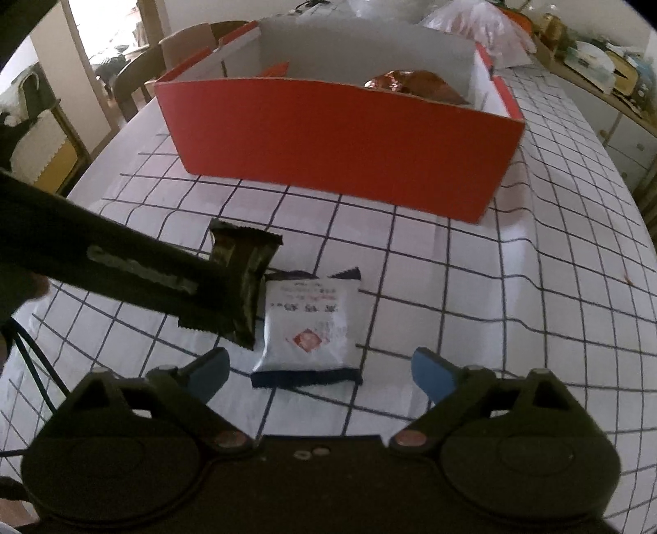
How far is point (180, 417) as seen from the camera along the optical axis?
0.060 metres

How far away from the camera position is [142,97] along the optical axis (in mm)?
572

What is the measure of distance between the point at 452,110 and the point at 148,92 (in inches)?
30.26

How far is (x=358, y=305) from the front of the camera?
200 mm

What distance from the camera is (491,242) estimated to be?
0.224 meters

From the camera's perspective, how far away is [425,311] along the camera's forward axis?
0.197 m

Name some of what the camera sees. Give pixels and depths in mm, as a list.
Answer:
- checked cloth [452, 296]: 202 mm
- white packet [308, 325]: 176 mm

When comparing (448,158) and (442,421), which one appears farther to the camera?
(448,158)

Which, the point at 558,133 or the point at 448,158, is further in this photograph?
the point at 558,133

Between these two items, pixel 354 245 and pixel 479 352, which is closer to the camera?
pixel 479 352

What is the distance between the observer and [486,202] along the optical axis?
0.679 feet

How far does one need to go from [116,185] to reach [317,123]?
0.245 metres

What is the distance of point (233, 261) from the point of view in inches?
7.22

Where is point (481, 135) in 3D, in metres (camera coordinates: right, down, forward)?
(0.097, -0.089, 0.155)

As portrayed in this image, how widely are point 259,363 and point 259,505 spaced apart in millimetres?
129

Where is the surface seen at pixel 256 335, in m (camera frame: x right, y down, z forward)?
(-0.043, 0.036, 0.189)

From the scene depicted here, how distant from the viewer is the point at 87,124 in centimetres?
132.7

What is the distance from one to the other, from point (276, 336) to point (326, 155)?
5.25 inches
